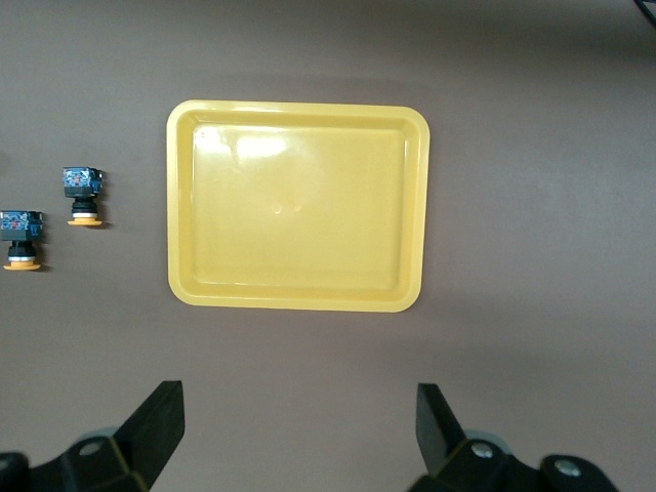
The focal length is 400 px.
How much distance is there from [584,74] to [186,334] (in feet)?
2.102

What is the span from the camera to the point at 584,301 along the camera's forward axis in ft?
1.783

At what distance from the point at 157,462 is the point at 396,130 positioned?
1.562 ft

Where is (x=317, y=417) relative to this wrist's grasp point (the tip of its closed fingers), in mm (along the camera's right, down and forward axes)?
(-8, 183, 401)

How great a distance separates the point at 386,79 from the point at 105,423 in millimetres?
626

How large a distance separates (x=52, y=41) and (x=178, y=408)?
587mm

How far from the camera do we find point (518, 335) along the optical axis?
54.9cm

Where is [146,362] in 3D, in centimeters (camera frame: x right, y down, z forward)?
(-26.3, 16.4, 56.2)

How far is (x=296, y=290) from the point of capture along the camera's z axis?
54.7 centimetres

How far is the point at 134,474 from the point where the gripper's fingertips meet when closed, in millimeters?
80

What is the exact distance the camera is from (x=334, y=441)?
56.8cm

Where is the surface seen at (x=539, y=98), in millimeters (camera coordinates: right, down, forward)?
(275, -196, 517)

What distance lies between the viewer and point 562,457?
0.102 m

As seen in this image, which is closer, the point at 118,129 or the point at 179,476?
the point at 118,129

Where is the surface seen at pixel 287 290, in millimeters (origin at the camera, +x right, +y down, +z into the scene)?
(-59, 59, 547)

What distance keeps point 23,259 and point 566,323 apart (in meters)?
0.741

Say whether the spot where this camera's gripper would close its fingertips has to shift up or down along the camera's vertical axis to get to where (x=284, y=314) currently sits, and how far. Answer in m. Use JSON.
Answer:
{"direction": "down", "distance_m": 0.033}

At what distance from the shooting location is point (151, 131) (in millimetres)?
530

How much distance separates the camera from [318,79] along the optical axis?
51.9 centimetres

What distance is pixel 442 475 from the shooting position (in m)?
0.095

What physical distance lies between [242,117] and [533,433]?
59.6 centimetres

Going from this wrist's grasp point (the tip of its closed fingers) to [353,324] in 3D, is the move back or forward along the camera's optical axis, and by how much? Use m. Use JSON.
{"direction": "forward", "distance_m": 0.387}

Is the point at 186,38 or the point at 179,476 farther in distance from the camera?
the point at 179,476

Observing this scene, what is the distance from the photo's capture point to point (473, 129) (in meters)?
0.522
